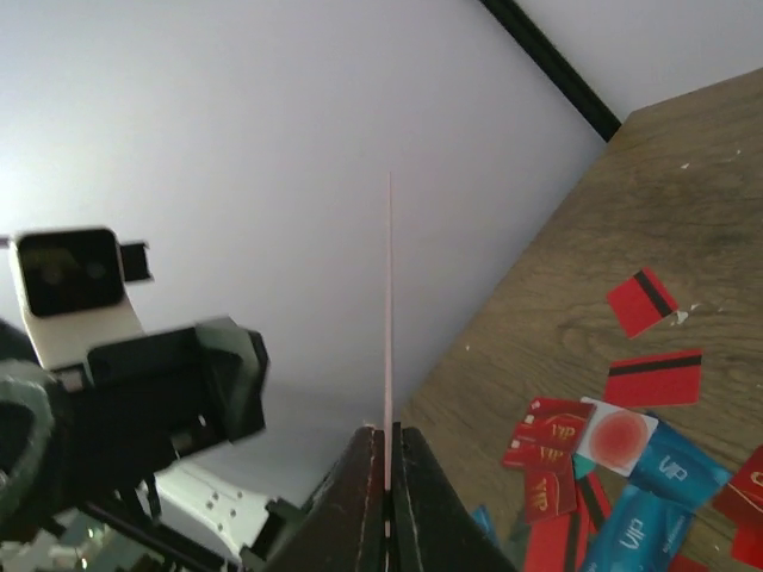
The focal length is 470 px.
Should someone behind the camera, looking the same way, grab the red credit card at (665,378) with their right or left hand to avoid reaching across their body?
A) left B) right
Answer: B
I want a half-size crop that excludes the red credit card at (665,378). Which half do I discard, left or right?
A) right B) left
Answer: A
